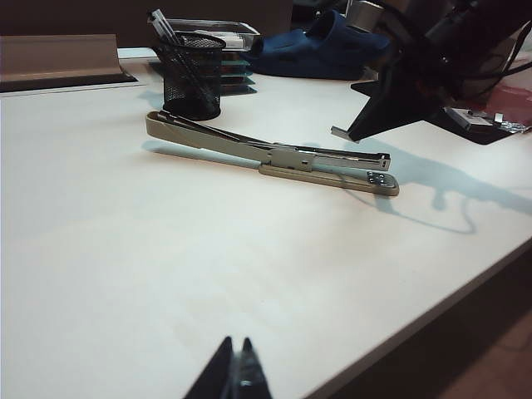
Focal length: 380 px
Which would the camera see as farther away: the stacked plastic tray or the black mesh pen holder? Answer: I think the stacked plastic tray.
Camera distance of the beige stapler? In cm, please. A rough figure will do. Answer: The depth is 44 cm.
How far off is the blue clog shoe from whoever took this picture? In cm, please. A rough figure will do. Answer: I'd say 75 cm.
